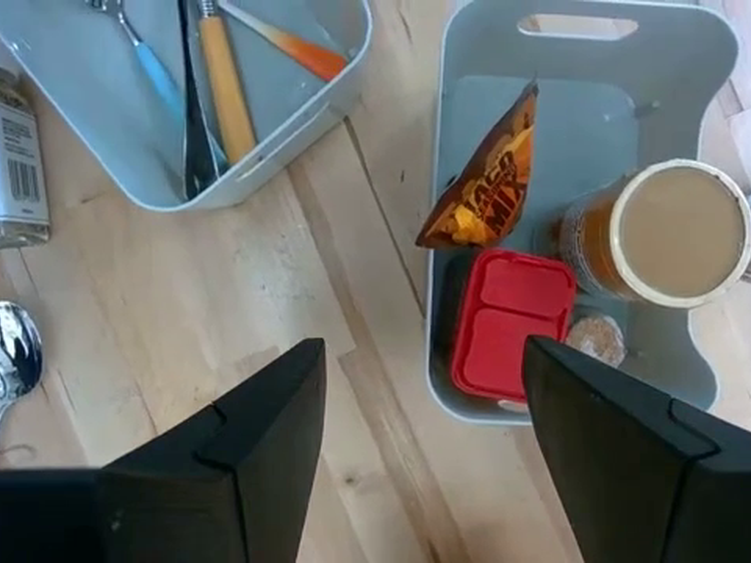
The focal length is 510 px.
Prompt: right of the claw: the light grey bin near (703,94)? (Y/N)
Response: Y

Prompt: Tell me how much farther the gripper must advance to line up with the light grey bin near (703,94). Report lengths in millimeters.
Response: 172

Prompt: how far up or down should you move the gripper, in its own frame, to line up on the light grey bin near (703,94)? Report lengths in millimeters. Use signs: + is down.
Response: -53

